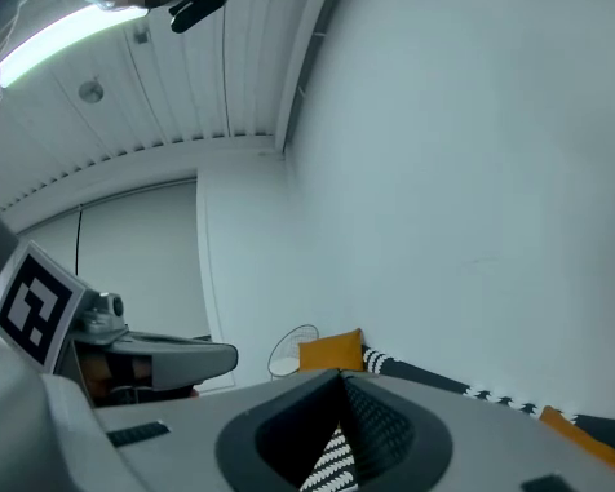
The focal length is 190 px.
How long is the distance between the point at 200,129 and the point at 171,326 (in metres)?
2.051

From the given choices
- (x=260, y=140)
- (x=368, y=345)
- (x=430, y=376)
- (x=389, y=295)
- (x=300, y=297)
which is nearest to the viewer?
(x=430, y=376)

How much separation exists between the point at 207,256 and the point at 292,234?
2.825ft

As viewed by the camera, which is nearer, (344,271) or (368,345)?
(368,345)

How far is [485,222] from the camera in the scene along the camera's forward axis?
0.355 m

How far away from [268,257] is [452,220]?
167.3 centimetres

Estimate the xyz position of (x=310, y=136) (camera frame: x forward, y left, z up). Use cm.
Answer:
(153.5, -0.7, 90.2)

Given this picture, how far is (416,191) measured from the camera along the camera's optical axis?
1.885 ft

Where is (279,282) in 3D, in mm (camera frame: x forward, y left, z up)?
(1871, 273, -345)

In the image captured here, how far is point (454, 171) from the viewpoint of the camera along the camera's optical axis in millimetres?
430

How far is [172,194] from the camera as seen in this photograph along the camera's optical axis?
2068mm

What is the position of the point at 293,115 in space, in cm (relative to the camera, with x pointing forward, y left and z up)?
(197.2, 17.9, 140.8)

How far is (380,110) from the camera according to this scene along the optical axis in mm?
699

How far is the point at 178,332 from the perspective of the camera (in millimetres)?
1705

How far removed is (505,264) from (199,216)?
224.7 cm

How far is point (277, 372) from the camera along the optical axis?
1400mm

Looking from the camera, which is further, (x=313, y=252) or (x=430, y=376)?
(x=313, y=252)

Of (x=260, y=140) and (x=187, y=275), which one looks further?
(x=260, y=140)

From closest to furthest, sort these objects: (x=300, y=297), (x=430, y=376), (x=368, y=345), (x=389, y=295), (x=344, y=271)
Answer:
(x=430, y=376), (x=389, y=295), (x=368, y=345), (x=344, y=271), (x=300, y=297)

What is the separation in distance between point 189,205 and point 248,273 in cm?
105.4

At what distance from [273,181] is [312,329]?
1.621 m

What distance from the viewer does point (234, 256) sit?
1869 mm

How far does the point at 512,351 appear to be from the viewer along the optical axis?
260mm
